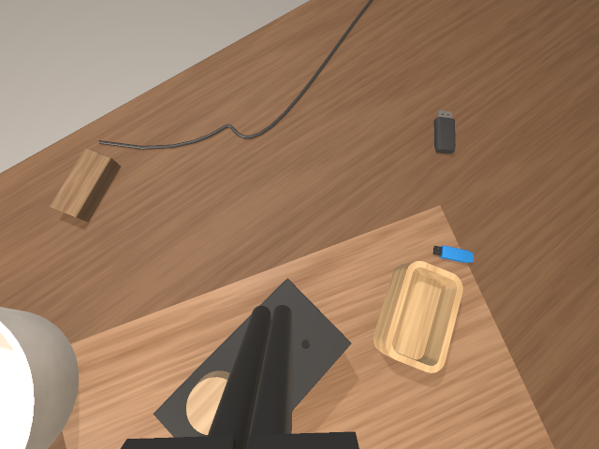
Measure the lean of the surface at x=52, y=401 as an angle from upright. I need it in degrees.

9

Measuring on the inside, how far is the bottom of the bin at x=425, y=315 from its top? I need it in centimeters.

2.5

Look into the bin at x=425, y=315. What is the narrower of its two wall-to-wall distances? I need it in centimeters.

3.9

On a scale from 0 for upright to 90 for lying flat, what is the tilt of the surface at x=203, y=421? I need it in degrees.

90

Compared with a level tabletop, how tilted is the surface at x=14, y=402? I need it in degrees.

0

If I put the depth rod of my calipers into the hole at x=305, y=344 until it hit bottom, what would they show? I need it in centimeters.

0.9

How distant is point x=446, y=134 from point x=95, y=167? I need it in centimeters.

31.7

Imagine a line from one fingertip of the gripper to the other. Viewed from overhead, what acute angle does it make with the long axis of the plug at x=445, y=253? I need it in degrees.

13

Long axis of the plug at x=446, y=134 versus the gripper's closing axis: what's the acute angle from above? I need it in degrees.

84

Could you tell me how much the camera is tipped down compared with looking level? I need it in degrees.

77

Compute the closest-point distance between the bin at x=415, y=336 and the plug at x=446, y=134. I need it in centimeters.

11.7

